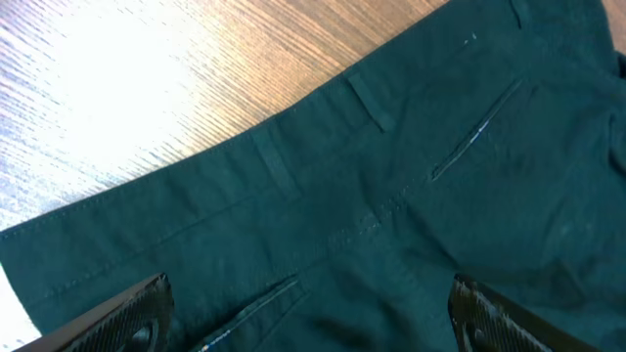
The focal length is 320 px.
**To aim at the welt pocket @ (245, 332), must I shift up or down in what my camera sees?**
It's down.

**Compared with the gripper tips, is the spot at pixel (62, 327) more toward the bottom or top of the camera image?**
The spot at pixel (62, 327) is closer to the bottom edge than the gripper tips.

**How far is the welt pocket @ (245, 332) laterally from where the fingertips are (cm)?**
About 4.3 cm left, I think.

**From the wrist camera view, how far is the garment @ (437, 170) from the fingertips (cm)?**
That's about 18.2 cm.

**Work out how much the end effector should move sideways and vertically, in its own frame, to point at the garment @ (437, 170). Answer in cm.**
Go 9.6 cm right and 3.1 cm down.

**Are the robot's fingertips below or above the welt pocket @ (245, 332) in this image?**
The robot's fingertips appear above the welt pocket @ (245, 332) in the image.

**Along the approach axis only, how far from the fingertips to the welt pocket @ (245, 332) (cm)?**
Around 6.5 cm to go.

